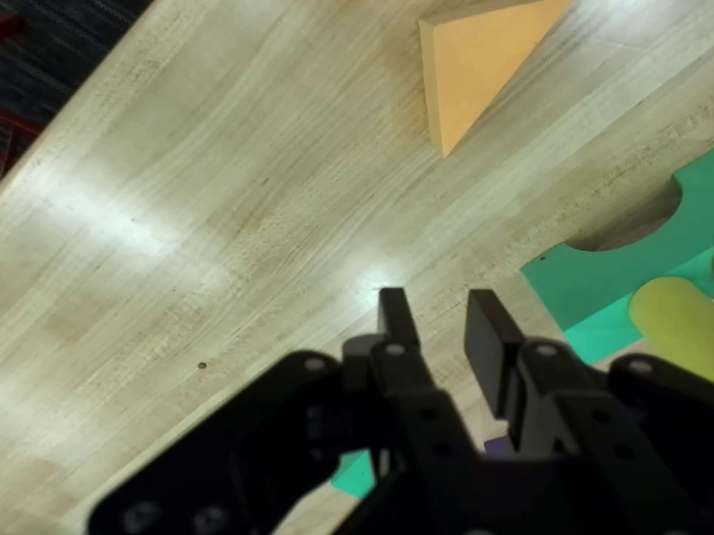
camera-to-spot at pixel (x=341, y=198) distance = 352 millimetres
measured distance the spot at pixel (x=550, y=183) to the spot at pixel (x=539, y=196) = 11 millimetres
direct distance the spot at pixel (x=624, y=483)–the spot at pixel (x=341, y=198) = 288 millimetres
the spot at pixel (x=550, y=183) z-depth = 360 millimetres
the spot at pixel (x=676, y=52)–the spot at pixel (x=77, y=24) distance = 1167 millimetres
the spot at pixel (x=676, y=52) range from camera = 325 millimetres
